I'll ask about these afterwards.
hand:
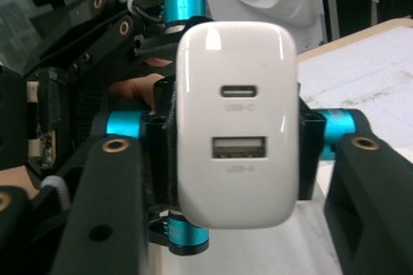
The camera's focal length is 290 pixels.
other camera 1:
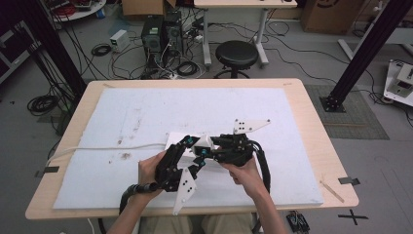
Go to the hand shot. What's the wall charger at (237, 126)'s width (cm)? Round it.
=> Side to side, the width of the wall charger at (237, 126) is about 3 cm.
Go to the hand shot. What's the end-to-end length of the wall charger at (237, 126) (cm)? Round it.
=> Taking its longest dimension, the wall charger at (237, 126) measures about 6 cm.
